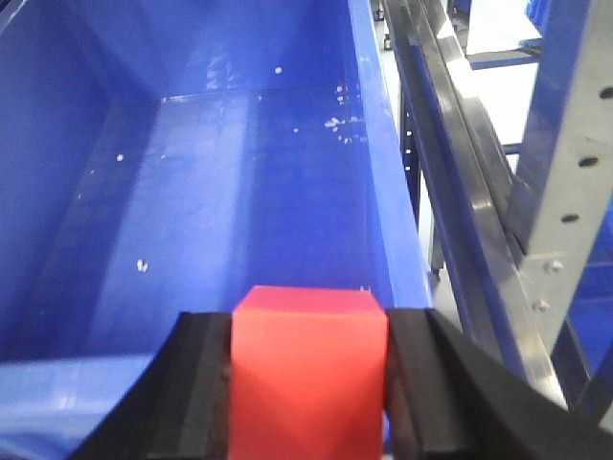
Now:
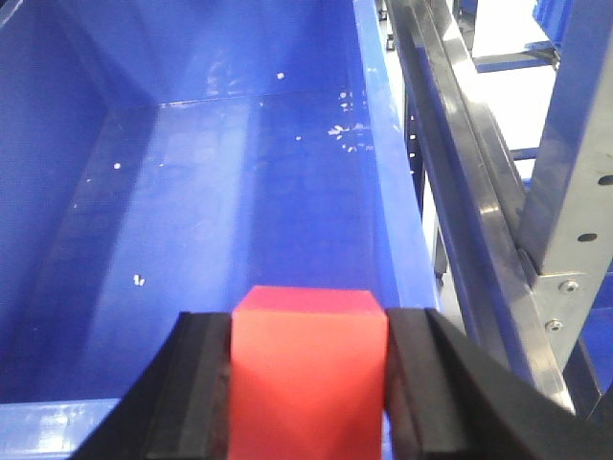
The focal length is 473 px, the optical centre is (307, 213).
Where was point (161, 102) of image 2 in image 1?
[162, 96]
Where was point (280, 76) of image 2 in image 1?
[277, 70]
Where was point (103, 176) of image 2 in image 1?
[106, 168]
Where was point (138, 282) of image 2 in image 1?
[141, 268]
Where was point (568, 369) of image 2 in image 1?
[555, 351]
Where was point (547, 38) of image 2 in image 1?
[540, 36]
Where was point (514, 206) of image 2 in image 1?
[503, 193]
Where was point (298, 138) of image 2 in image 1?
[295, 130]
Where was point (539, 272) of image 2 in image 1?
[525, 253]
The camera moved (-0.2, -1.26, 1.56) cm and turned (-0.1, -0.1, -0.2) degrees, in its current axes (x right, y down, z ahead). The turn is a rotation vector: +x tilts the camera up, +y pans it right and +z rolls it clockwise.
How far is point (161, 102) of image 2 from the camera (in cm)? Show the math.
In image 1: (162, 96)
Lens distortion: small
Corrected for the turn = (162, 96) rotated by (0.1, 0.1, 0.2) degrees = (163, 95)
Parallax in y = 95 − 102 = -7 px, too small to triangulate
Estimated depth ≈ 59.7 cm
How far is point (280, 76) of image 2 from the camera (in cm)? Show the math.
In image 1: (277, 70)
Lens distortion: small
Corrected for the turn = (277, 70) rotated by (0.1, 0.1, 0.2) degrees = (278, 69)
Parallax in y = 69 − 76 = -7 px, too small to triangulate
Estimated depth ≈ 57.3 cm
